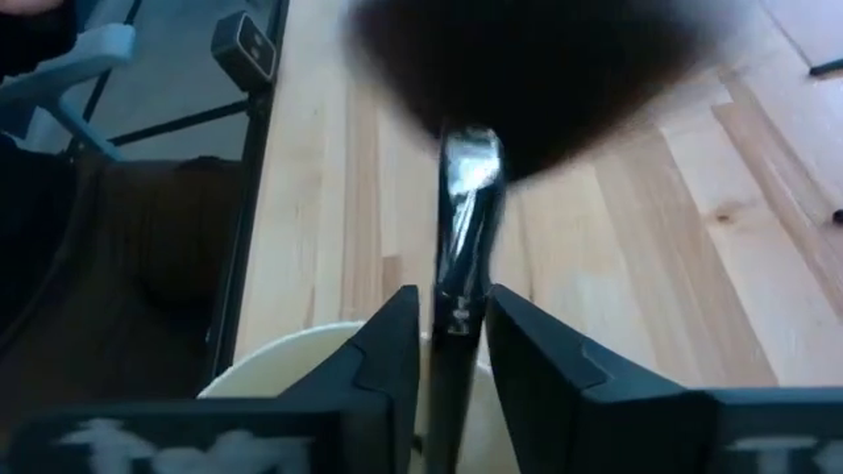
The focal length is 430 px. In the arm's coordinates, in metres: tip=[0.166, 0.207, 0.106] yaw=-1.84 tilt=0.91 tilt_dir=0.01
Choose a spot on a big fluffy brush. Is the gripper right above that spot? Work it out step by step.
Big fluffy brush: pixel (464, 250)
Where the gripper would land: (460, 306)
Gap right in the image ≈ 0.006 m
Gap up in the image ≈ 0.006 m
Image right, in the arm's axes = (cos(yaw), sin(yaw)) = (cos(-1.84), sin(-1.84)) = (-0.266, -0.964)
Image up, in the arm's axes = (-sin(yaw), cos(yaw)) = (0.964, -0.266)
Move = gap right * image right + gap up * image up = 0.006 * (-0.266, -0.964) + 0.006 * (0.964, -0.266) = (0.004, -0.007) m
Goal = tip + move = (0.166, 0.207) + (0.004, -0.007) = (0.170, 0.200) m
Distance to move = sqrt(0.004^2 + (-0.007)^2) = 0.008 m
Lined up (within 0.02 m)? 0.008 < 0.02, so yes
